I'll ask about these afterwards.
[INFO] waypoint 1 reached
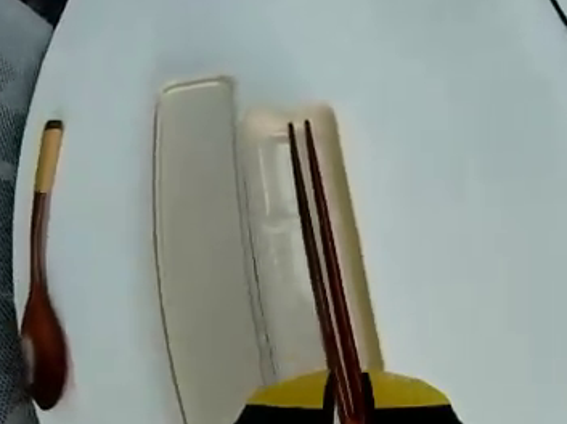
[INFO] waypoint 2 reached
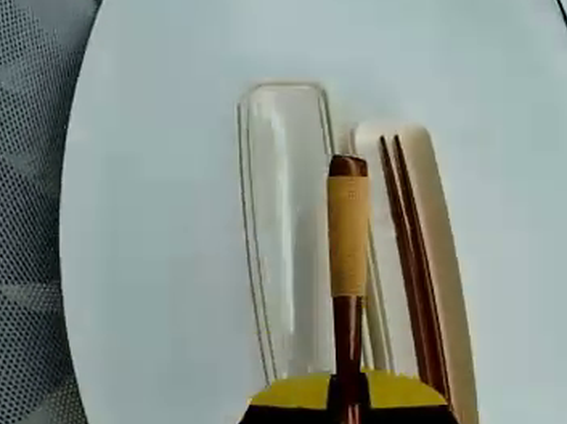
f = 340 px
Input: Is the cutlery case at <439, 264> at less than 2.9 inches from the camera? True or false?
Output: false
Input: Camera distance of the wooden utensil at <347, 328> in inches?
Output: 5
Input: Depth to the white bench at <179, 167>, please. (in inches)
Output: 8
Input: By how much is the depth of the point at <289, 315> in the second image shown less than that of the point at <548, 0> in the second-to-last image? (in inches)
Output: 4
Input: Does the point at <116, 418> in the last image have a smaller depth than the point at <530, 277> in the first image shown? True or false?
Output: true
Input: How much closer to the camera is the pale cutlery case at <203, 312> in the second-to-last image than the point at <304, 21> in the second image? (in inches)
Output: 2
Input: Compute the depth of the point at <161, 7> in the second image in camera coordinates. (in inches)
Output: 9
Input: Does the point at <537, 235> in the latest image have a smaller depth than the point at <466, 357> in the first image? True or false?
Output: false
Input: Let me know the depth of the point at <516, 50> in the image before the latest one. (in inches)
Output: 9
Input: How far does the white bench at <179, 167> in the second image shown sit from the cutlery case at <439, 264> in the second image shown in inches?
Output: 6
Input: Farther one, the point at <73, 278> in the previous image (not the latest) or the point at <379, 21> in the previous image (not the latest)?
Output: point at <379, 21> in the previous image (not the latest)
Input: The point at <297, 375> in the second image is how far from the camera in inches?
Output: 7
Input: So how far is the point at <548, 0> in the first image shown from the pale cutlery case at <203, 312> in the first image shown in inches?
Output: 20
